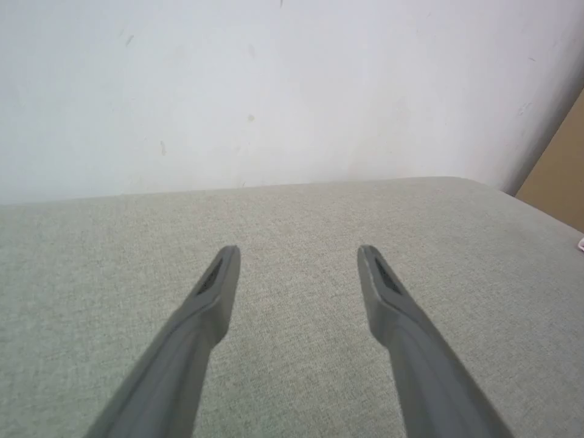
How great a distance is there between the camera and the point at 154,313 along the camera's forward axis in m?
0.17

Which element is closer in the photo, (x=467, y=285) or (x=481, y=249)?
(x=467, y=285)

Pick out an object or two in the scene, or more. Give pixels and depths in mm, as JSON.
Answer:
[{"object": "wall", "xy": [224, 91], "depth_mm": 433}]

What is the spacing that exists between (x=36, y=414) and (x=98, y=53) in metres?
0.38

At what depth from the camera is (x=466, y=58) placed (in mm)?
572

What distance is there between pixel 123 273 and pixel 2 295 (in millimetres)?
63

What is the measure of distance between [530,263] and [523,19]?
1.901 feet

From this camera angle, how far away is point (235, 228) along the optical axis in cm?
26.3

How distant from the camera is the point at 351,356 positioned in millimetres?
165

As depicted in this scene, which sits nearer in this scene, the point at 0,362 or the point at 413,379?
the point at 413,379

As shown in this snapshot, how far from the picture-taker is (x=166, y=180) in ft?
1.55

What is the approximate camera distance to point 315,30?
1.424 feet

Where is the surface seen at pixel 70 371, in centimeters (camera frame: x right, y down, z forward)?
(-10.4, 7.2, 13.8)

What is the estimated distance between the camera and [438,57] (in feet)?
1.79

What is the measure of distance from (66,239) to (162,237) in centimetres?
6.6

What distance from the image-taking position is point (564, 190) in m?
0.81

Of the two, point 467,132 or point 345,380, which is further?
point 467,132

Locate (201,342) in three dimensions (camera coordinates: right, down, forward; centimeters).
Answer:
(-2.3, 3.1, 7.5)
